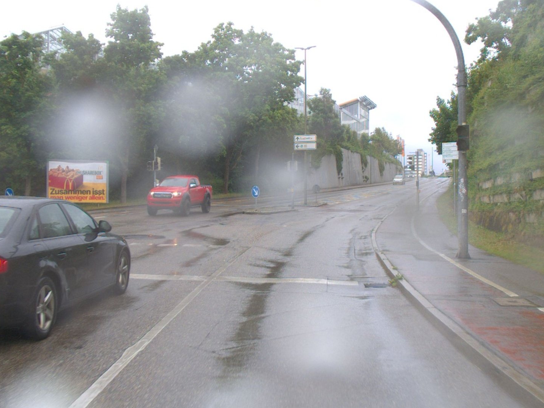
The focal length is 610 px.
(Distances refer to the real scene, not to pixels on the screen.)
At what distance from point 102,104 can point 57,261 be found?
117 ft

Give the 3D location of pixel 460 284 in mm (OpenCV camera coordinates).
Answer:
(2997, 1220, 9678)

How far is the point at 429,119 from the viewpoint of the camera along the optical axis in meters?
67.9

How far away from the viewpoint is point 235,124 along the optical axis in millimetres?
50639

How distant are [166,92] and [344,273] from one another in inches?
1451

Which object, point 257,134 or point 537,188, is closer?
point 537,188

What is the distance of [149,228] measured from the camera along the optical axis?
23.5 metres

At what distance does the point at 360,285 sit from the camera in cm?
1063

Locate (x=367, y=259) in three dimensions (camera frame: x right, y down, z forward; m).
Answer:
(2.27, 1.25, 14.49)

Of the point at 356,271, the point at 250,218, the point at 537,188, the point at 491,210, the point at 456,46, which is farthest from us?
the point at 250,218

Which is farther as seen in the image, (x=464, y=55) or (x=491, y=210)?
(x=491, y=210)

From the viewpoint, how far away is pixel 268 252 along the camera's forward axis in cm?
1564

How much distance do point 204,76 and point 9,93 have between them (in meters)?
13.8

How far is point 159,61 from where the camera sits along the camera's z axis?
4356 cm

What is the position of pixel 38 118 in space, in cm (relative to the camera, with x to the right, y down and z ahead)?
(-1415, -492, 3748)

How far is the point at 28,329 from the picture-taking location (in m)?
5.37

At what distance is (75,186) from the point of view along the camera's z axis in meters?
40.2

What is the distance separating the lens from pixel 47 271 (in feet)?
18.3

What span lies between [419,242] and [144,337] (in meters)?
12.9

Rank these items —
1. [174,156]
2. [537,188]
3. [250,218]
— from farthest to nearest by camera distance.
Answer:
1. [174,156]
2. [250,218]
3. [537,188]

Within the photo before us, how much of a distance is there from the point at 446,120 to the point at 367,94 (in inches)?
1132

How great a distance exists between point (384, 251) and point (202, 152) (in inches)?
1192
